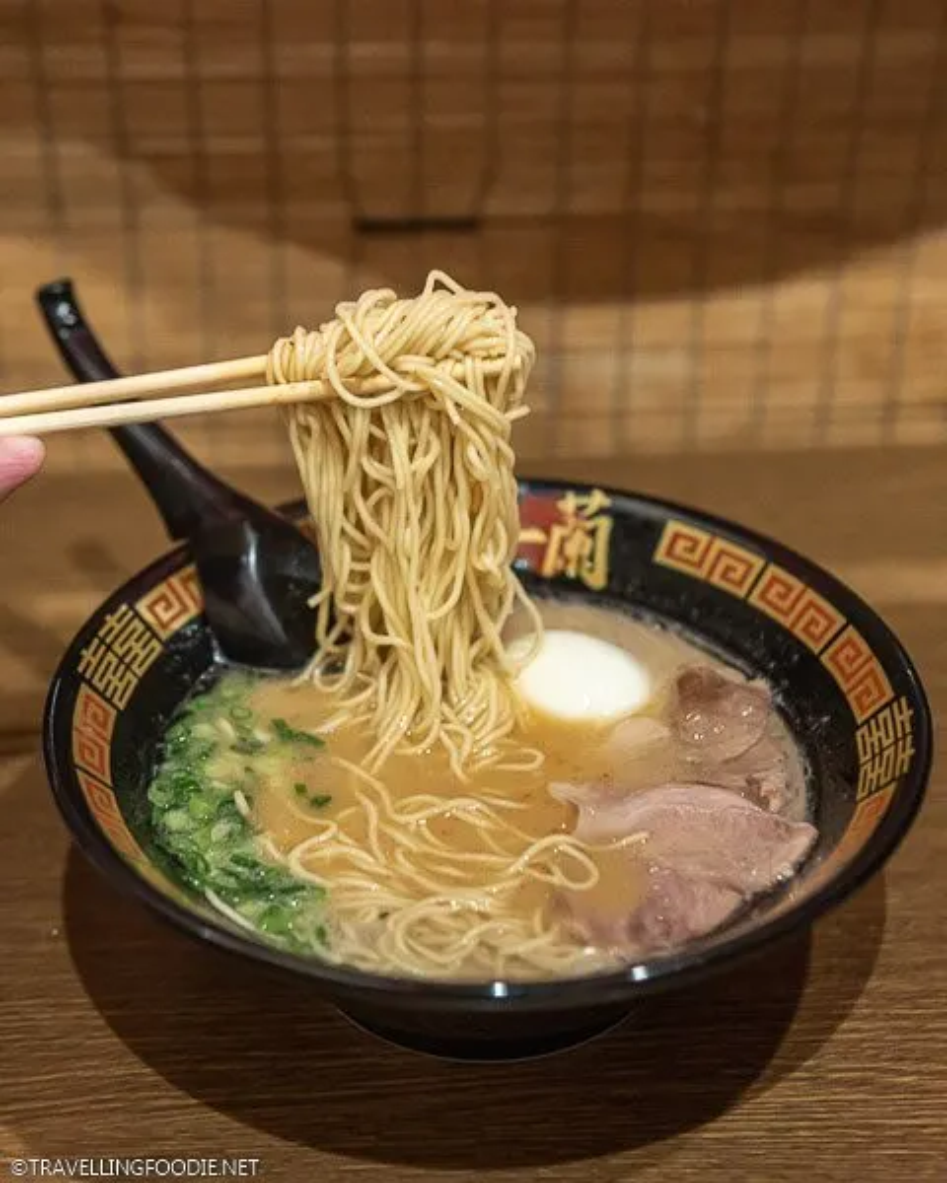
Operator: Depth estimate for the sliced chashu pork located at (677, 862), please. Roughly is fine.
Robot: 20 in
